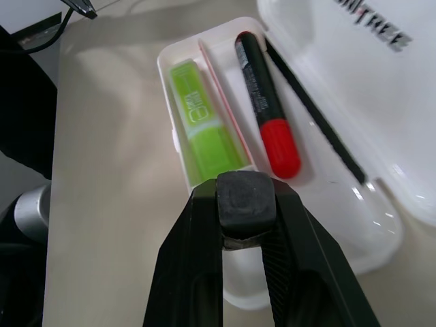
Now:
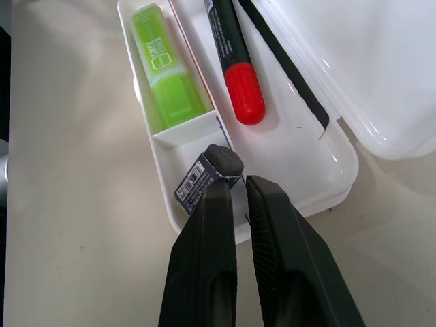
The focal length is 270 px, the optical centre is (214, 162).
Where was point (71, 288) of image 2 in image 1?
out of view
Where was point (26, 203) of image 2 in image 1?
[65, 245]
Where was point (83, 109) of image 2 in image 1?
[122, 155]
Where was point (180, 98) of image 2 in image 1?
[218, 151]
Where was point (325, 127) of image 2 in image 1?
[362, 184]
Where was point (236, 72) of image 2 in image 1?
[271, 128]
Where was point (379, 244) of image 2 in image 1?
[429, 314]
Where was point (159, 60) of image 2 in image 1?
[196, 113]
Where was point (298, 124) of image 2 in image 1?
[334, 179]
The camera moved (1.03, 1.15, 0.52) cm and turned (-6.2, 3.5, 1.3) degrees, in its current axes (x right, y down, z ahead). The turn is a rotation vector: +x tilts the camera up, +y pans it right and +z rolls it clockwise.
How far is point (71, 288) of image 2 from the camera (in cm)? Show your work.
In image 1: out of view, so can't triangulate
Depth by eye ≈ 12.6 cm
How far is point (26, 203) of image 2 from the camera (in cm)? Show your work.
In image 1: (65, 245)
Lens distortion: small
With the camera's turn undone = (65, 245) rotated by (6.2, -3.5, -1.3) degrees = (49, 220)
Parallax in x = 49 - 26 = 23 px
Pixels from centre = 49 - 214 = -165 px
Depth = (focal length · move right - pixels from centre · move ahead) / parallax = (270 · 1.03 - (-165) · 0.52) / 23 = (278.1 - (-85.8)) / 23 = 363.9 / 23 = 15.8 cm
